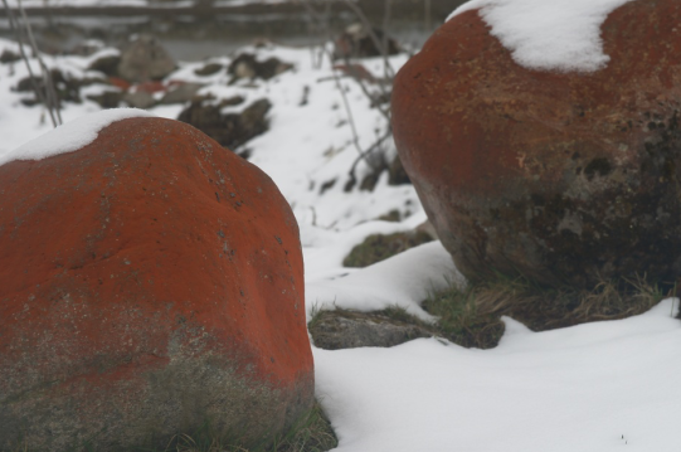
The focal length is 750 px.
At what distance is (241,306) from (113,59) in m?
12.8

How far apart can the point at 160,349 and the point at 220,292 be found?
9.2 inches

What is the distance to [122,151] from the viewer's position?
2380 millimetres

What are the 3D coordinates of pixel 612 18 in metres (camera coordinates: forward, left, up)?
(3.31, -1.21, 0.92)

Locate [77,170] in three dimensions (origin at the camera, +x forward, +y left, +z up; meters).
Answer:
(2.32, 0.77, 0.16)

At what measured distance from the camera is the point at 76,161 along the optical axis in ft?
7.70

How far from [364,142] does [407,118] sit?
14.7 feet

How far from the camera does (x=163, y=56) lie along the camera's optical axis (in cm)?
1384

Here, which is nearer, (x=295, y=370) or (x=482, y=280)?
(x=295, y=370)

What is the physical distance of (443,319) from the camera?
3464 millimetres

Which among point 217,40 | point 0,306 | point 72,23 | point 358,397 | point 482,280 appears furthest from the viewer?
point 72,23

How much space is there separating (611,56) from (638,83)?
7.2 inches

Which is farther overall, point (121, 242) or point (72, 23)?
point (72, 23)

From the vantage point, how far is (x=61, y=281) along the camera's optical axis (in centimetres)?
211

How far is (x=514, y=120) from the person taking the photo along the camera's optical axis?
10.6ft

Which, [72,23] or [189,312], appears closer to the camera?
[189,312]

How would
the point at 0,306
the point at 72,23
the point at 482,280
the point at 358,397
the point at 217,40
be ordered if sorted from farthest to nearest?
the point at 72,23 > the point at 217,40 > the point at 482,280 > the point at 358,397 > the point at 0,306

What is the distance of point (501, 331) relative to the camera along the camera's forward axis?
3.37 meters

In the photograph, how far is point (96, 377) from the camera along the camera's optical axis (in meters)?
2.09

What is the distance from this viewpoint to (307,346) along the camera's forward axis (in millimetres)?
2590

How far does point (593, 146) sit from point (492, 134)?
43 centimetres

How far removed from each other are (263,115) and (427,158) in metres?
6.54

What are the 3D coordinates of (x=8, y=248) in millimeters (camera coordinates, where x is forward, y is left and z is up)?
(2182, 916, -67)
